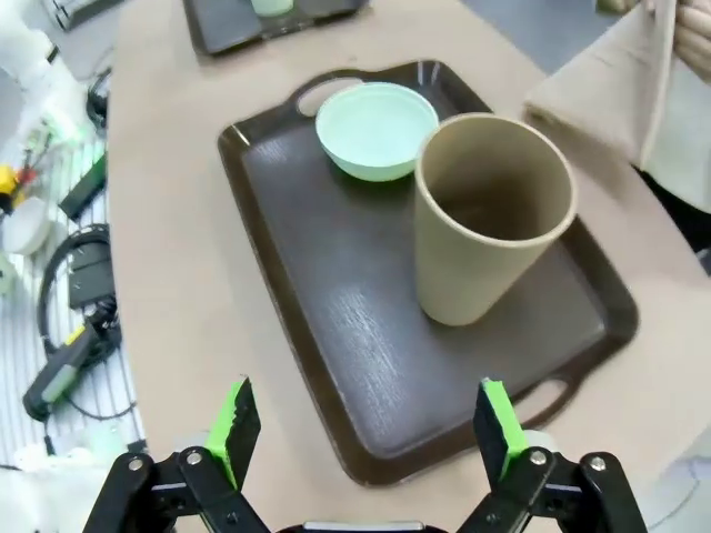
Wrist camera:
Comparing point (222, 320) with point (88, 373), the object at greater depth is point (88, 373).
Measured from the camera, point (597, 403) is 11.6 inches away.
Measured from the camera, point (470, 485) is 10.9 inches away.
